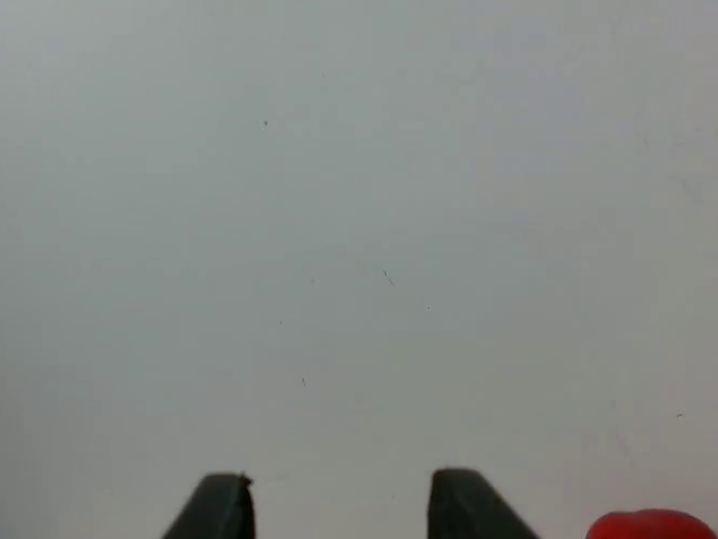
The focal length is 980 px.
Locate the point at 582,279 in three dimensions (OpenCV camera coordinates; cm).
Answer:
(13.5, 0.6, 60.4)

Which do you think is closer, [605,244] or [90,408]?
[605,244]

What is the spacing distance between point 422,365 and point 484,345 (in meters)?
0.05

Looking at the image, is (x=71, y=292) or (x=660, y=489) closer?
(x=660, y=489)

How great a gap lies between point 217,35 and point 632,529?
0.42 metres

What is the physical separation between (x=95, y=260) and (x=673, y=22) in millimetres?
508

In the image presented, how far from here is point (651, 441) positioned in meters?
0.61

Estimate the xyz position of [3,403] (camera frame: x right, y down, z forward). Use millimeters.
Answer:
(-356, 134, 972)

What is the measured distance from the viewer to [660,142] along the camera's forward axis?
0.56 m

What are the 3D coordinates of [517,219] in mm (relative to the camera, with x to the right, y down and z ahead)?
(98, -31, 616)

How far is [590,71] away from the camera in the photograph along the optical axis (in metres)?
0.57

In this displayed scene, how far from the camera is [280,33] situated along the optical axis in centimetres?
66.9

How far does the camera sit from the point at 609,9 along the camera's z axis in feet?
1.81

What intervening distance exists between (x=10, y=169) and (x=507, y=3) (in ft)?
1.60

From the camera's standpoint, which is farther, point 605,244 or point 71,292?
point 71,292

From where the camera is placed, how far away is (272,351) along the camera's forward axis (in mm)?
758

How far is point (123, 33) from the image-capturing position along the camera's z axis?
0.74m

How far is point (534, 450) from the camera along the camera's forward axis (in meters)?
0.66

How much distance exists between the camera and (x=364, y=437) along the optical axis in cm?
73.1

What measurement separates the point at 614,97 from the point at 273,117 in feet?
0.79

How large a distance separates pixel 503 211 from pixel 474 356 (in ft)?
0.34
